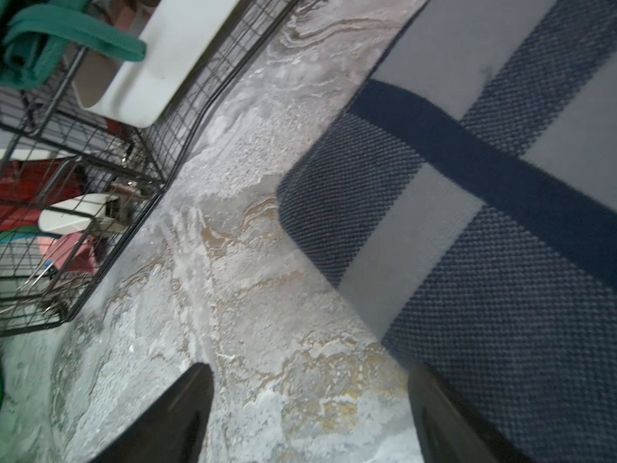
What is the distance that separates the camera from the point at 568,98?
0.105 m

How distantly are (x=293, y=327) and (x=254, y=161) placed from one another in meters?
0.117

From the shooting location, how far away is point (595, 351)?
9.0 cm

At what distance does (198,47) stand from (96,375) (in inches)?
11.40

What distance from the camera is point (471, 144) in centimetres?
11.8

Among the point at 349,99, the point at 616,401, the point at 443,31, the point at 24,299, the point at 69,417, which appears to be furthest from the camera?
the point at 69,417

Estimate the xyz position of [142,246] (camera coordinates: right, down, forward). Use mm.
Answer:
(-154, 13, 245)

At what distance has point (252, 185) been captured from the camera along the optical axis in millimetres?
199

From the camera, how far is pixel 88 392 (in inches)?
9.88

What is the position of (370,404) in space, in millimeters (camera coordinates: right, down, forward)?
(34, 88, 142)

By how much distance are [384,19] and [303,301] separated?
182 mm

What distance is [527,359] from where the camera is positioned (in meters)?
0.097

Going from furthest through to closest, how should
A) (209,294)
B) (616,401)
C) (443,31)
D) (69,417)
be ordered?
(69,417), (209,294), (443,31), (616,401)

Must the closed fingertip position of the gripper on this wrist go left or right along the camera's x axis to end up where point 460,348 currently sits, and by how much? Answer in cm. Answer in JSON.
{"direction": "right", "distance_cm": 6.0}

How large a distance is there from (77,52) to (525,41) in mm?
226

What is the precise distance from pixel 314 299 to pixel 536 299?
4.29 inches

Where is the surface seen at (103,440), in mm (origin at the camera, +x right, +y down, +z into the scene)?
(-179, 171, 233)

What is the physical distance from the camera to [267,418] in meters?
0.168

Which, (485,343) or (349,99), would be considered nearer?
(485,343)

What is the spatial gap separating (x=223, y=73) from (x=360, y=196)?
6.93 inches

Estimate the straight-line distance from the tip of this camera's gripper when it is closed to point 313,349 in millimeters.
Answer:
67

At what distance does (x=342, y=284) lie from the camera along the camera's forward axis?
13.7cm

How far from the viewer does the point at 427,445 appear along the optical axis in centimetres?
8.2

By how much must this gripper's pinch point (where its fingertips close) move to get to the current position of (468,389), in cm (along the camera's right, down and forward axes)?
(6.1, 0.9, 0.7)

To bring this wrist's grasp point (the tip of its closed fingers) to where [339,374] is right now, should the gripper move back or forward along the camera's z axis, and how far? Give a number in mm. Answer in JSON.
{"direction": "forward", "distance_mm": 56}

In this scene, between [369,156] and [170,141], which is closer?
[369,156]
